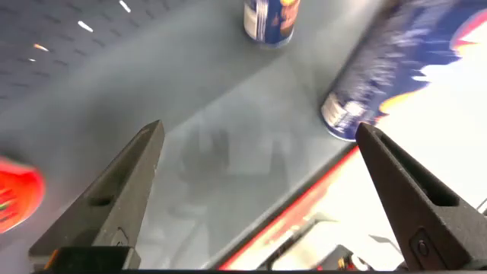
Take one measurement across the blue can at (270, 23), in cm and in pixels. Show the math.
True size: about 6.1 cm
Endpoints: (243, 23), (294, 23)
Apparent size = 294 - 243 = 51 px
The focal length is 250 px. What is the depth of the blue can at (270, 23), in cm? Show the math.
Distance from the camera = focal length * true size / apparent size = 250 * 6.1 / 51 = 29.9 cm
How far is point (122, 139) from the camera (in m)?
0.28
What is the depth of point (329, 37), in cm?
33.3
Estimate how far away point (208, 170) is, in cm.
27.0
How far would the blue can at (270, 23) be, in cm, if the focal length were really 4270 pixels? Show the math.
Distance from the camera = focal length * true size / apparent size = 4270 * 6.1 / 51 = 510.7 cm
